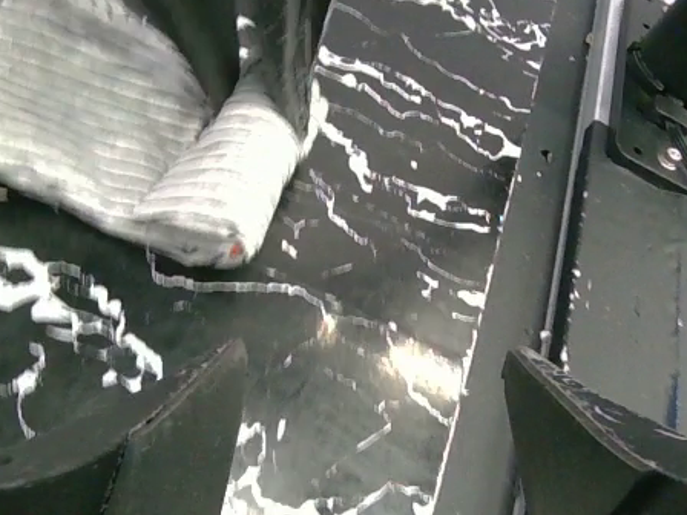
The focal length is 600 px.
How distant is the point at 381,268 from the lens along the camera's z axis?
26.5 centimetres

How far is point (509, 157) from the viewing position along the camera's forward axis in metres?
0.328

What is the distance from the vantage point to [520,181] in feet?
1.077

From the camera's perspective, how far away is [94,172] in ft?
0.757

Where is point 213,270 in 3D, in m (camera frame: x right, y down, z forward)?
(-0.051, 0.005, 0.242)

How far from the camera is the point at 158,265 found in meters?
0.236

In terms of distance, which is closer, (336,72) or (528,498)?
(528,498)

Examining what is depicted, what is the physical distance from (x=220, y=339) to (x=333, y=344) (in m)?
0.044

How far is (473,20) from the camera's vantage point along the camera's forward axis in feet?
1.262

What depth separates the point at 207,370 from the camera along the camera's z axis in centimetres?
12.2

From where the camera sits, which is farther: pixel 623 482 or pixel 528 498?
pixel 528 498

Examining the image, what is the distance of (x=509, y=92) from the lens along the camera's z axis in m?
0.357

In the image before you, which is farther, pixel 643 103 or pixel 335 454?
pixel 643 103

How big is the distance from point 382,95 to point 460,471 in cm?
19.7

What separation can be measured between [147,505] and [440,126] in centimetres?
27.2

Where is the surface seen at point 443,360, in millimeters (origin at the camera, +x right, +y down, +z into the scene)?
(43, 44, 249)

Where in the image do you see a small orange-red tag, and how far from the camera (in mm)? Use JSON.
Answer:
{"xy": [236, 246], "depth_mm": 212}

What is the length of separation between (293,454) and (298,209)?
0.108m
